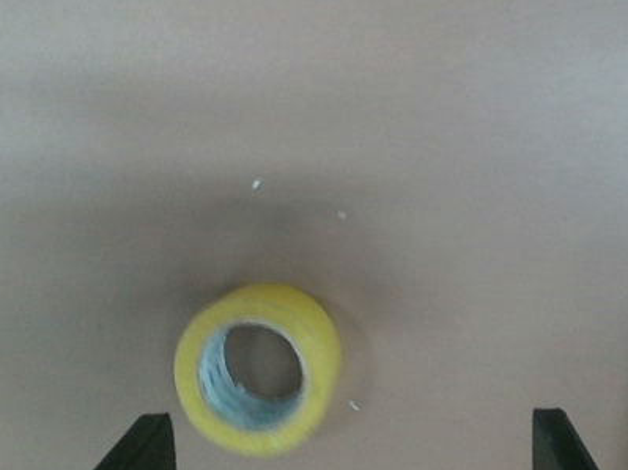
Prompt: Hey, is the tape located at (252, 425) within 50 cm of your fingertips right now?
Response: Yes.

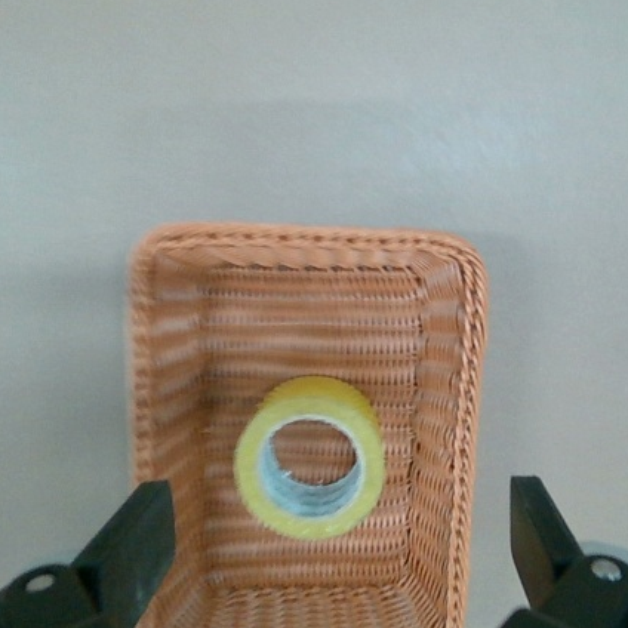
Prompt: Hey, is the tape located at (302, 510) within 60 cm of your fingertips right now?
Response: Yes.

